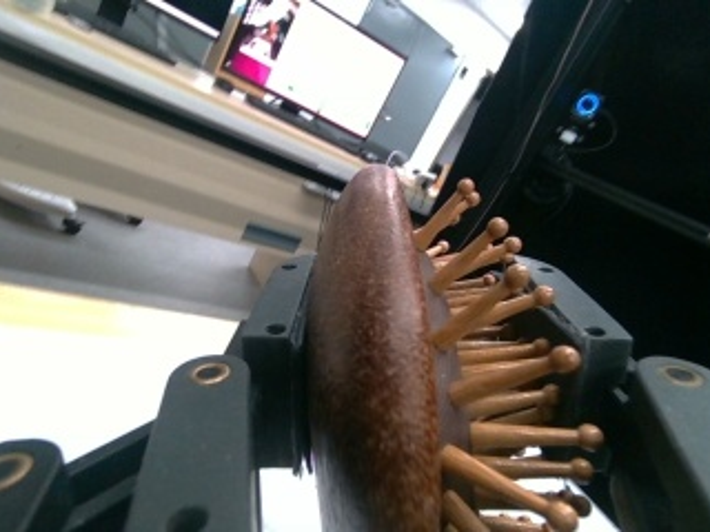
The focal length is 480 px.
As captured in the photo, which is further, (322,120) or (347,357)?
(322,120)

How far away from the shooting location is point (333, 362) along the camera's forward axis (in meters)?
0.073

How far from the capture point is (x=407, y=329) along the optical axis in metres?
0.071

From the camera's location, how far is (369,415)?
2.57 inches

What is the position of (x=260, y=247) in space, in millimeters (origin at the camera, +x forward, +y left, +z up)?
(1674, 325, 65)

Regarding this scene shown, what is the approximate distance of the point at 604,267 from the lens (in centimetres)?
136.9

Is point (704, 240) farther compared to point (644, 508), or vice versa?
point (704, 240)

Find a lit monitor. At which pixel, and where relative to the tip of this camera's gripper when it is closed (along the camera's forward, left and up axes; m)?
(320, 60), offset (1.626, 0.135, 0.749)

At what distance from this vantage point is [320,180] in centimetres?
125.8

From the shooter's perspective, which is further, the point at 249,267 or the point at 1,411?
the point at 249,267

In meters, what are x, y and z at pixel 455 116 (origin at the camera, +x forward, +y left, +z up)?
(5.104, -1.077, 1.593)

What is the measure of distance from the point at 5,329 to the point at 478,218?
1.350 metres

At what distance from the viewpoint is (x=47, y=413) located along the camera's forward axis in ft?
1.075

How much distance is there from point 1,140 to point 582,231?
159.5 centimetres

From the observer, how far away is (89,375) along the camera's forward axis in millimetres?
376

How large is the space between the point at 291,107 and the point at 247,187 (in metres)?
0.434

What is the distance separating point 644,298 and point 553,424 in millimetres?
1393

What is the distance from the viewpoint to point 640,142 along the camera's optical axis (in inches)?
53.25
